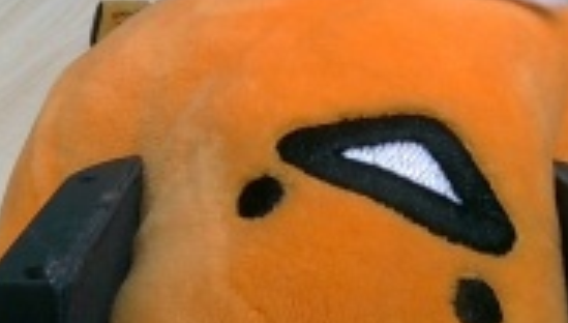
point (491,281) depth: 7.9 cm.
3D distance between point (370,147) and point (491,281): 2.1 cm.
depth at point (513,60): 9.2 cm.
